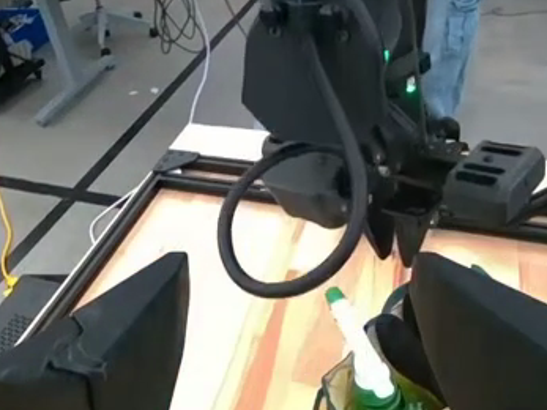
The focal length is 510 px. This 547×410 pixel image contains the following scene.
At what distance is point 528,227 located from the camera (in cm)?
67.2

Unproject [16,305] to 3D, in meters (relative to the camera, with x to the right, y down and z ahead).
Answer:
(-0.440, 0.171, 0.861)

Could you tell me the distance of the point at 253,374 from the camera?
56.0cm

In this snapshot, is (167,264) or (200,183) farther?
(200,183)

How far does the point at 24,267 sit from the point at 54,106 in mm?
1191

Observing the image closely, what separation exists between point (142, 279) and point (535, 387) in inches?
2.47

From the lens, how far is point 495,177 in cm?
26.2

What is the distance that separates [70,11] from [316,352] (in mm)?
3503

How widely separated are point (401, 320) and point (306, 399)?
16.6cm

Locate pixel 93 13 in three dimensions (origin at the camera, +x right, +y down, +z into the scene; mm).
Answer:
(-1244, -1324, 3440)

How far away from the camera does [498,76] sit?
269.3cm

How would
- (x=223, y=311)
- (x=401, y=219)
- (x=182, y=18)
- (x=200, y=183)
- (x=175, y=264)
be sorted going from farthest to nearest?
1. (x=182, y=18)
2. (x=200, y=183)
3. (x=223, y=311)
4. (x=401, y=219)
5. (x=175, y=264)

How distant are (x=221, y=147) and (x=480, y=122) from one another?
1851mm

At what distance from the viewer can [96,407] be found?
0.201ft

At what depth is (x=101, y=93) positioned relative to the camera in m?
2.903

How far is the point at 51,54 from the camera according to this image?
3.268 metres

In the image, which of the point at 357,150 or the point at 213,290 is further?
the point at 213,290

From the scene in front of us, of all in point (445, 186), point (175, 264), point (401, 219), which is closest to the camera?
point (175, 264)

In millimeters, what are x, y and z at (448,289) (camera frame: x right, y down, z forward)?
(30, 14, 89)

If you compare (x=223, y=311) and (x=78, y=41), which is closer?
(x=223, y=311)

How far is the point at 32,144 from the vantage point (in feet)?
8.386

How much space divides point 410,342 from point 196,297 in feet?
0.995

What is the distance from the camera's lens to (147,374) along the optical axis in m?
0.079
